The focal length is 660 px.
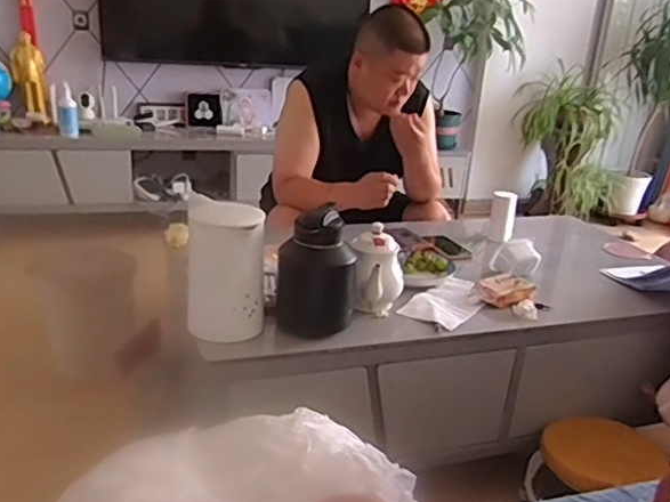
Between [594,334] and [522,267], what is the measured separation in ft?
0.841

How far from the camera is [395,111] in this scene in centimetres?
189.6

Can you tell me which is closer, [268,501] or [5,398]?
[268,501]

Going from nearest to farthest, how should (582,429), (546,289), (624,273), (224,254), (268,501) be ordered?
1. (268,501)
2. (224,254)
3. (582,429)
4. (624,273)
5. (546,289)

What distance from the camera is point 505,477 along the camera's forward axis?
1.522 m

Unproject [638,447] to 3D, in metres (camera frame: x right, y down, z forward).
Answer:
(0.660, 0.428, 1.407)

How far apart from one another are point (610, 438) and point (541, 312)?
1.081 ft

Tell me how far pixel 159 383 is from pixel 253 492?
3.149 feet

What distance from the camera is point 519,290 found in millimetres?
1424

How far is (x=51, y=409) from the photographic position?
1674mm

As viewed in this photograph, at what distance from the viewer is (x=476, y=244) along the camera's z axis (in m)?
1.898

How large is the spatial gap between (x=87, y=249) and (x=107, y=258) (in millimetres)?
60

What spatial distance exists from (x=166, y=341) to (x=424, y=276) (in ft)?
2.170

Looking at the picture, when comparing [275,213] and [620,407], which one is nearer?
[620,407]

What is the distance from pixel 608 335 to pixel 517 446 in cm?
32.8

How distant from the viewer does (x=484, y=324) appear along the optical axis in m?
1.372

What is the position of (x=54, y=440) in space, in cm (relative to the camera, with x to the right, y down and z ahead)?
(-69.2, 46.9, 161.3)

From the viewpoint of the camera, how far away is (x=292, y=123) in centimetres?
203.8

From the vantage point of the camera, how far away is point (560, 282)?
1814 millimetres

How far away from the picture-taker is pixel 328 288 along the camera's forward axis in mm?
1236

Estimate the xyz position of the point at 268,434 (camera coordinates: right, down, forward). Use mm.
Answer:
(-80, 223, 792)

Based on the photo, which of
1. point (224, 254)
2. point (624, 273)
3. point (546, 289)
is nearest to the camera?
point (224, 254)

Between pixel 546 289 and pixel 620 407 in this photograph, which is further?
pixel 546 289
